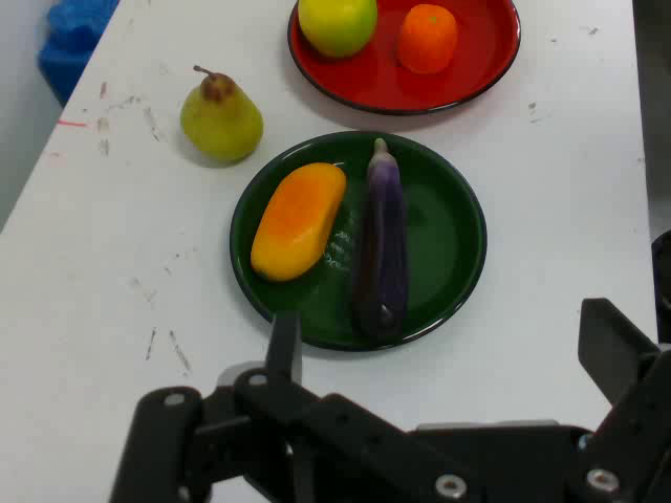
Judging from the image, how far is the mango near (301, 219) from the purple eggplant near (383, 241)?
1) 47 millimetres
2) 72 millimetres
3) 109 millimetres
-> 2
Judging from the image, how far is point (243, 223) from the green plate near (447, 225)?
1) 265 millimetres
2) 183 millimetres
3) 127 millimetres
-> 2
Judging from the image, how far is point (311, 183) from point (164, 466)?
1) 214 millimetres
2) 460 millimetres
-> 2
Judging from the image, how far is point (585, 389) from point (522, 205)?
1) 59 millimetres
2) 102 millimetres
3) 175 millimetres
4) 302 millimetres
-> 3
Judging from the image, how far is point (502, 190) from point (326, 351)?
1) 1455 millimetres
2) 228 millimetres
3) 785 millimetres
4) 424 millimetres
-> 2
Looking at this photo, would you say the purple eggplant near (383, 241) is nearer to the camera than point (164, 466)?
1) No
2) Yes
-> 1
